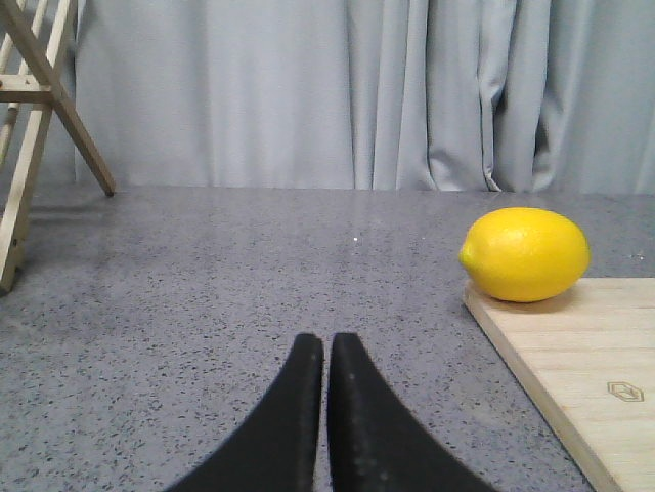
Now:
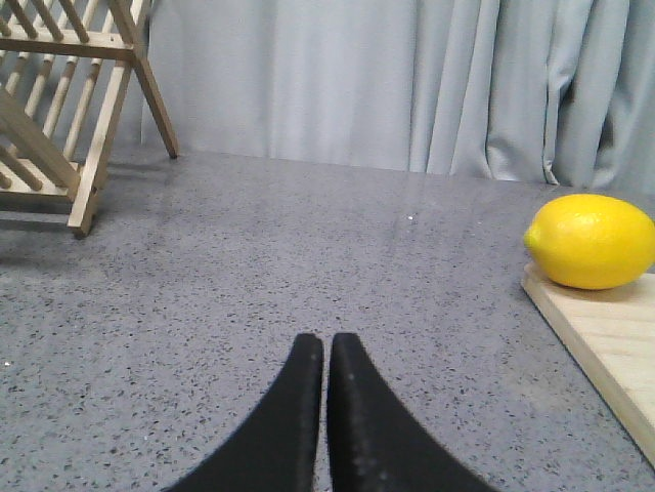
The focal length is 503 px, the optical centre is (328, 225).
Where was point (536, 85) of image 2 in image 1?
[469, 96]
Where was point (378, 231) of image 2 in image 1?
[322, 256]
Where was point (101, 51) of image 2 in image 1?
[17, 95]
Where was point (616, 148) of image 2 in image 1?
[552, 151]
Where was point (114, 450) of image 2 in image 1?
out of view
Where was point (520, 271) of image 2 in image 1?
[462, 286]
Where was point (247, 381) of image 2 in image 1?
[175, 443]
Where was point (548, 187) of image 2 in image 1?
[490, 194]
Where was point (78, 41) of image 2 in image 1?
out of view
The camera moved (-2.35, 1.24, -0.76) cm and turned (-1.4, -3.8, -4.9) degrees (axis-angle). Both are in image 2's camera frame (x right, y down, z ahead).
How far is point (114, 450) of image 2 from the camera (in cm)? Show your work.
Match in image 1: out of view, so can't triangulate
Estimated depth ≈ 21.2 cm
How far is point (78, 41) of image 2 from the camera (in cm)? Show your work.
Match in image 1: out of view, so can't triangulate
Estimated depth ≈ 45.8 cm
